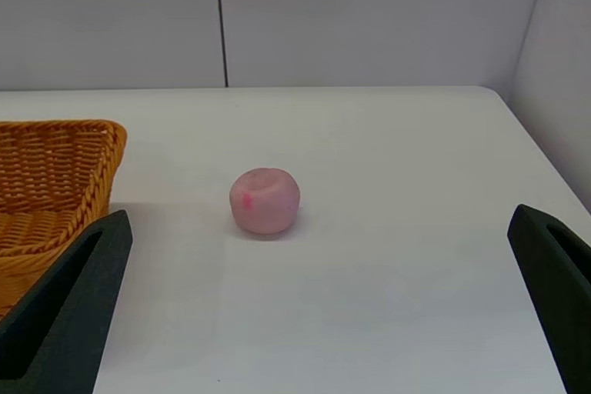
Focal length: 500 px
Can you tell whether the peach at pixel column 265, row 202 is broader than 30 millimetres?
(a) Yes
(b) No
(a)
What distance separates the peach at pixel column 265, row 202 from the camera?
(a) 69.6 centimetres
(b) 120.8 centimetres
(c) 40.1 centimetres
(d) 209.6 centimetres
(c)
